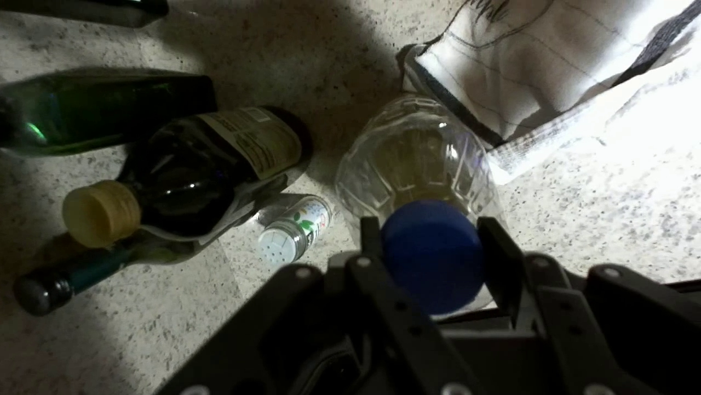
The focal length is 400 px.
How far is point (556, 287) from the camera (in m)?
0.105
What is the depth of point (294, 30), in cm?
41.1
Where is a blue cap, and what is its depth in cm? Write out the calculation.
Location: (432, 261)
Edge pixels: (394, 213), (476, 296)
Size in the image = sqrt((476 - 394)^2 + (296 - 213)^2) = 117 px
Physical size ≈ 4.3 cm
Depth = focal length * physical size / size in the image = 400 * 4.3 / 117 = 14.7 cm
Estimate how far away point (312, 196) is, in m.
0.453
